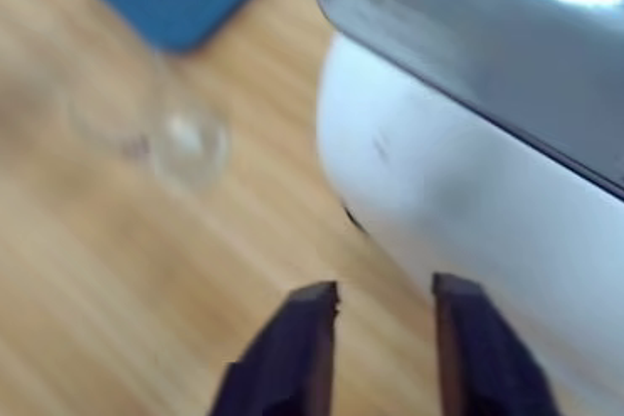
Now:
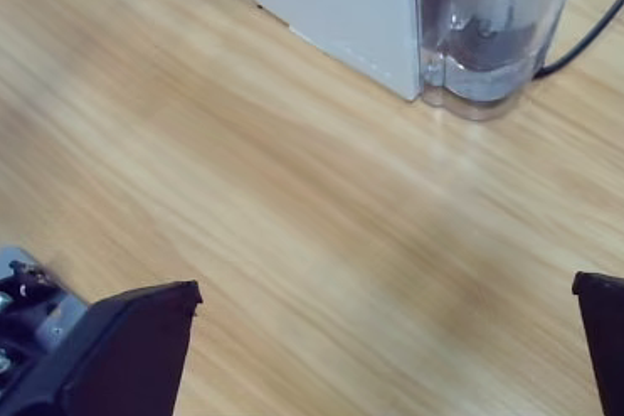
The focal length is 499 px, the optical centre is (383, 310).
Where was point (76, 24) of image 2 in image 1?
[214, 307]
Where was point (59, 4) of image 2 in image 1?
[194, 276]
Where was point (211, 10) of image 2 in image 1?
[376, 308]
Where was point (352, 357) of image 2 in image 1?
out of view
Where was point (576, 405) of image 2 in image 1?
out of view
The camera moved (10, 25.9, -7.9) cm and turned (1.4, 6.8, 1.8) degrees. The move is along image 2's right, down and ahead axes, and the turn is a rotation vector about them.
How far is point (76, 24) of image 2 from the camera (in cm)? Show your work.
Match in image 1: (214, 307)
Lens distortion: small
Corrected for the turn = (214, 307) rotated by (-1.4, -6.8, -1.8) degrees = (145, 326)
Parallax in y = 326 − 24 = 302 px
Pixels from centre = 326 − 310 = 16 px
Depth = (focal length × move down − pixels from centre × move ahead) / parallax = (499 × 25.9 − 16 × (-7.9)) / 302 = (12924.1 − (-126.4)) / 302 = 13050.5 / 302 = 43.2 cm
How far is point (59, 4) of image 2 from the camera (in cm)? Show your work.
Match in image 1: (194, 276)
Lens distortion: small
Corrected for the turn = (194, 276) rotated by (-1.4, -6.8, -1.8) degrees = (122, 294)
Parallax in y = 294 − 4 = 290 px
Pixels from centre = 294 − 310 = -16 px
Depth = (focal length × move down − pixels from centre × move ahead) / parallax = (499 × 25.9 − (-16) × (-7.9)) / 290 = (12924.1 − 126.4) / 290 = 12797.7 / 290 = 44.1 cm
